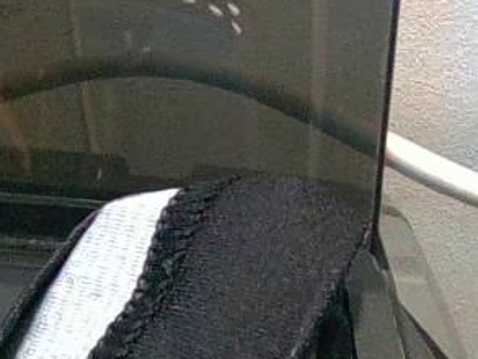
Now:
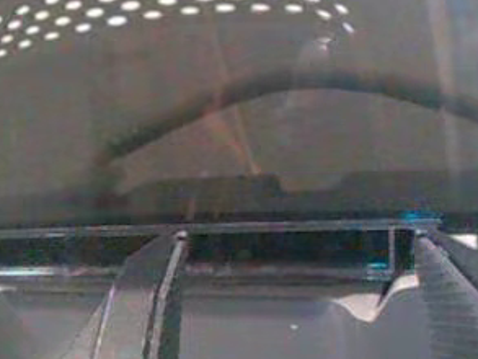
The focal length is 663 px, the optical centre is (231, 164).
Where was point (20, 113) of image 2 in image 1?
out of view
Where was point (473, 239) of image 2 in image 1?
hidden
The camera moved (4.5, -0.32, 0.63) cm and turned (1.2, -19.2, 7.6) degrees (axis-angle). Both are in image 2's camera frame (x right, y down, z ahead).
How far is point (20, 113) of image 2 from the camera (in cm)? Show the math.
In image 1: out of view, so can't triangulate
Depth by eye ≈ 41.7 cm
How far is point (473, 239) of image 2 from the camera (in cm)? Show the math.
In image 1: hidden, so can't triangulate
Depth by eye ≈ 32.2 cm
